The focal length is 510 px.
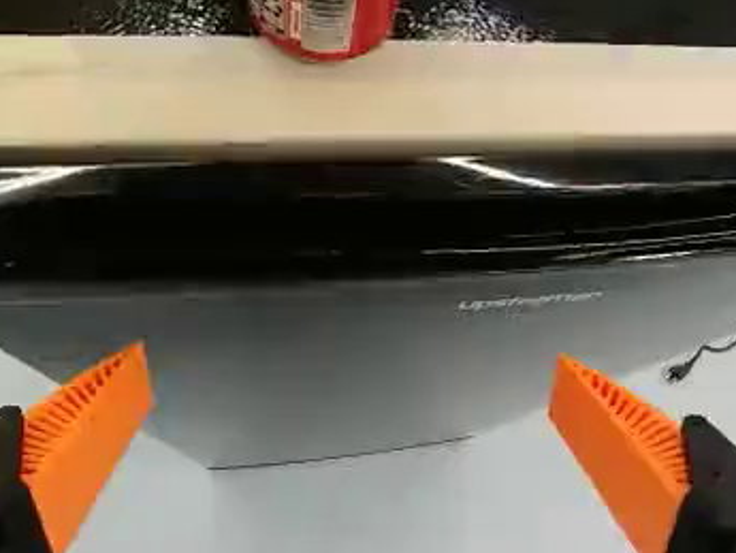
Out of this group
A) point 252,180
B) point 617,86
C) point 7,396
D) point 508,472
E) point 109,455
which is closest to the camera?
point 109,455

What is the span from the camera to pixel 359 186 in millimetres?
181

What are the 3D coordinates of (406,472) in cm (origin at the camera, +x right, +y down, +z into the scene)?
(6.5, 33.8, 89.3)

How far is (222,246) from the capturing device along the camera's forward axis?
0.174m

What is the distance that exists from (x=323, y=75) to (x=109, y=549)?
81.5 centimetres

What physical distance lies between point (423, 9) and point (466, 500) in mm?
873

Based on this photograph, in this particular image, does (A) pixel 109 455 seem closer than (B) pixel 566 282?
Yes

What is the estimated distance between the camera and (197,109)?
0.174 m

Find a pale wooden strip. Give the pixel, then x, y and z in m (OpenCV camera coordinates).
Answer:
(611, 99), at (0.099, -0.072, 0.207)

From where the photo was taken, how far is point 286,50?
0.641ft

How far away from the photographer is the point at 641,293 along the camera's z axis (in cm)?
24.9

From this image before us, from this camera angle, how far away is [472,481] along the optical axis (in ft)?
3.041

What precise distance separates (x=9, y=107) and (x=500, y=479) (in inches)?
37.52

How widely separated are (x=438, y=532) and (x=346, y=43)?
87.1 centimetres

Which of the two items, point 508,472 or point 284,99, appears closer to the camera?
point 284,99

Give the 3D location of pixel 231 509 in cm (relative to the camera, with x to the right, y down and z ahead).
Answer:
(-21.2, 36.1, 79.9)

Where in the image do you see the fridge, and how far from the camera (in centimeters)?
[248,223], 17.4 centimeters

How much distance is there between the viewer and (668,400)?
1.052m

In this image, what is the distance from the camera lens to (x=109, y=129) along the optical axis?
166mm
